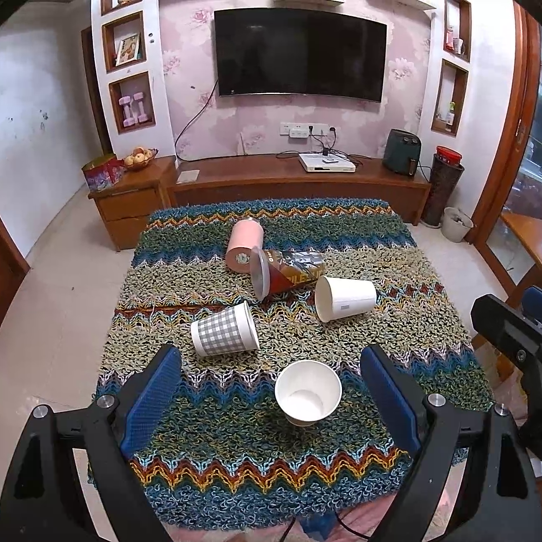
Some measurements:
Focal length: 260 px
**Question:** the rug @ (226,467) vs the pink cup @ (244,246), which is further away
**Answer:** the pink cup

**Question:** Planning a pinch grasp on the checked cup @ (224,335): how wide is it (centimetres)?
**Answer:** roughly 5.8 centimetres

**Question:** Judging by the image, how wide do you think the plain white cup @ (345,298) is (centimetres)?
**Answer:** roughly 5.9 centimetres

**Question:** closer one? the checked cup @ (224,335) / the lidded printed cup @ (286,275)
**Answer:** the checked cup

